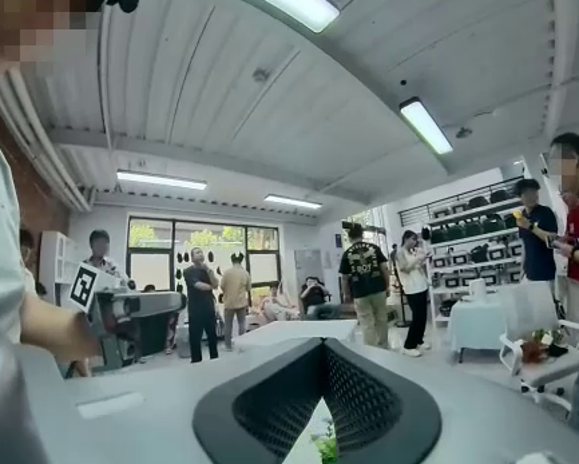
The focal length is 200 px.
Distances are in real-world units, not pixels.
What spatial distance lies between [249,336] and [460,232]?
10.923 feet

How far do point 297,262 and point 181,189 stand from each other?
301.7 centimetres

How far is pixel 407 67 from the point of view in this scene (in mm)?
1331

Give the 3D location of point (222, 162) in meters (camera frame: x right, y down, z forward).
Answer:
(-0.941, -0.959, 2.728)

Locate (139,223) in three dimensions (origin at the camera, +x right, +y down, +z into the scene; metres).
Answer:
(-3.146, -0.189, 3.850)

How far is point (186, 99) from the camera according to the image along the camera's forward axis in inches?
68.30

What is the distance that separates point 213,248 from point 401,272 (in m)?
4.001

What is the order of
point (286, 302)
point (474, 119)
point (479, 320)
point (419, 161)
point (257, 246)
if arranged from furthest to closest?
point (257, 246) → point (286, 302) → point (419, 161) → point (474, 119) → point (479, 320)

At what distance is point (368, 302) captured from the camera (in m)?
2.090

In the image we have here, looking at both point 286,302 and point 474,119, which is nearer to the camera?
point 474,119

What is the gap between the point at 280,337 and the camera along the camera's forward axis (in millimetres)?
1294

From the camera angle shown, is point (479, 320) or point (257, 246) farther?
point (257, 246)

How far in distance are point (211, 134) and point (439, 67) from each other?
2.521m

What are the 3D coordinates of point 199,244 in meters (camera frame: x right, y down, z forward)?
(-2.047, 0.260, 4.507)

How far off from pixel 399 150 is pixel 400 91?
1093mm

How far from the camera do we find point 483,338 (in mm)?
1252

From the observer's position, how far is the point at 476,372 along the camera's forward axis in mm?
1150

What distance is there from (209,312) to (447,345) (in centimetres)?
321.2

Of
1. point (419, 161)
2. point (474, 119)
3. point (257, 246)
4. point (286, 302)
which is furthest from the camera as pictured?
point (257, 246)

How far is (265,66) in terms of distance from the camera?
1.465 metres

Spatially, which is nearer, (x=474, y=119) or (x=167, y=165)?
(x=474, y=119)

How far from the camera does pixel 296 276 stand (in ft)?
15.742

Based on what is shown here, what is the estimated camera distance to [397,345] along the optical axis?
2.273 metres
